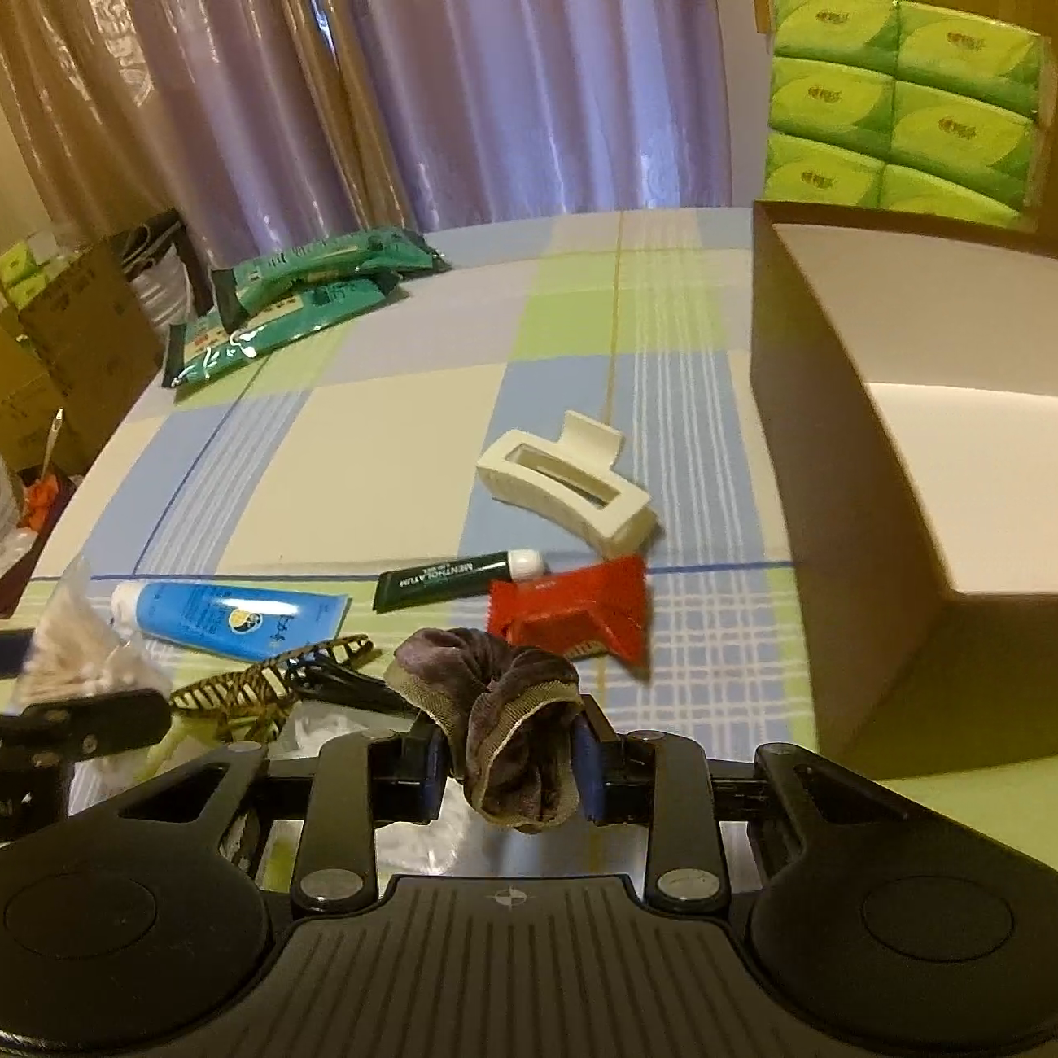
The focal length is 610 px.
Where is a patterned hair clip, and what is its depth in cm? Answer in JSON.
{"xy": [268, 684], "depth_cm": 24.0}
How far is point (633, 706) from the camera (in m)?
0.23
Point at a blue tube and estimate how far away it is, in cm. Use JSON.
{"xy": [227, 615], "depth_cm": 28.7}
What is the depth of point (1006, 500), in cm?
24.6
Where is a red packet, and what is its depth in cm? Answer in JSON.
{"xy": [577, 611], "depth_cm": 23.3}
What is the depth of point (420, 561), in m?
0.30
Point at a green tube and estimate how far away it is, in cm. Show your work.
Pixel: (459, 574)
Edge pixels: (375, 593), (543, 561)
Apparent size = √((543 - 375)² + (593 - 561)²) = 171 px
Physical size ≈ 8.2 cm
Distance = focal length · physical size / apparent size = 610 · 8.2 / 171 = 29.3 cm
